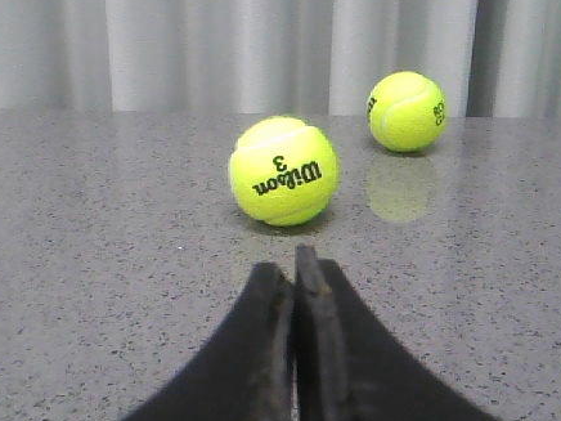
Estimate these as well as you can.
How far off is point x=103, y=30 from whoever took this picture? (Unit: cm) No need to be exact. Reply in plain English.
As far as I can tell, point x=103, y=30 is 65 centimeters from the camera.

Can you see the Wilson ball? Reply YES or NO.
YES

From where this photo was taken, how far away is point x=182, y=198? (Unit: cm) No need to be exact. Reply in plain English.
The depth at point x=182, y=198 is 44 centimeters.

